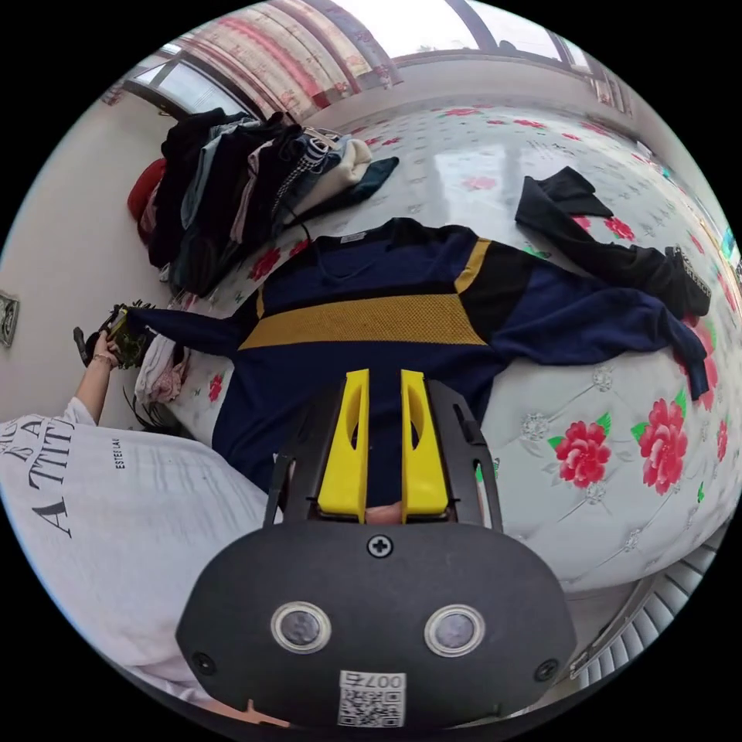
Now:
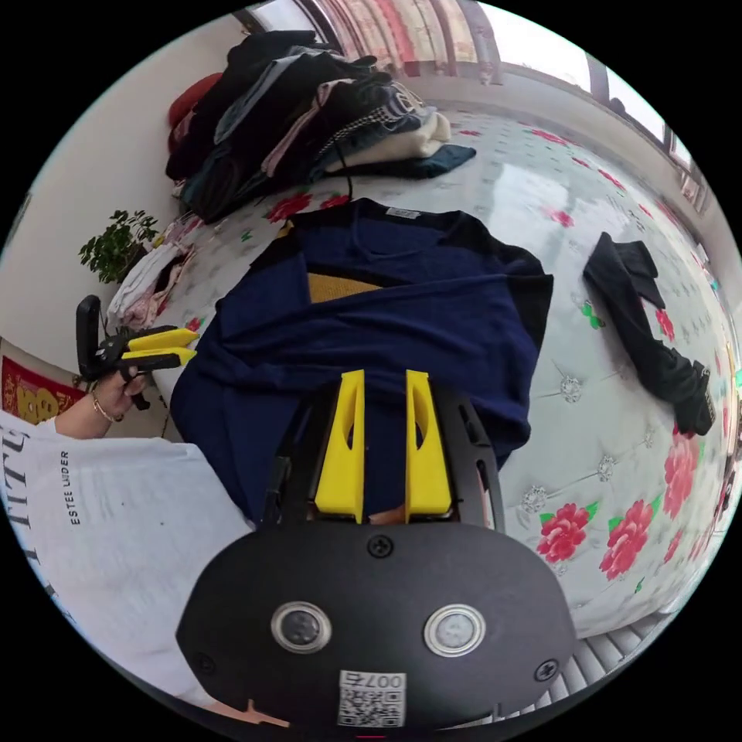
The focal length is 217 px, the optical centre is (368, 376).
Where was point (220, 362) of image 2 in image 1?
[247, 401]
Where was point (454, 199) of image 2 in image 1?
[389, 209]
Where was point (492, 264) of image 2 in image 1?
[433, 249]
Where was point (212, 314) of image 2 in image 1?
[230, 368]
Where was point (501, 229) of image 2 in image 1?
[434, 217]
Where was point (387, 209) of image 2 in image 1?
[340, 238]
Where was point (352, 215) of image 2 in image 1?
[316, 253]
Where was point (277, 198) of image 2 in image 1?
[253, 258]
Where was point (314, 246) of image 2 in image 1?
[295, 288]
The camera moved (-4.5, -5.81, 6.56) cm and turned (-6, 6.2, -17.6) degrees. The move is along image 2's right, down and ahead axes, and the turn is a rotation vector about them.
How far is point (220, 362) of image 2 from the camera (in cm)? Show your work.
In image 1: (247, 401)
Lens distortion: too large to triangulate
Estimated depth ≈ 37.9 cm
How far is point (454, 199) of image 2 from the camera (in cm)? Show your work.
In image 1: (389, 209)
Lens distortion: too large to triangulate
Estimated depth ≈ 37.8 cm
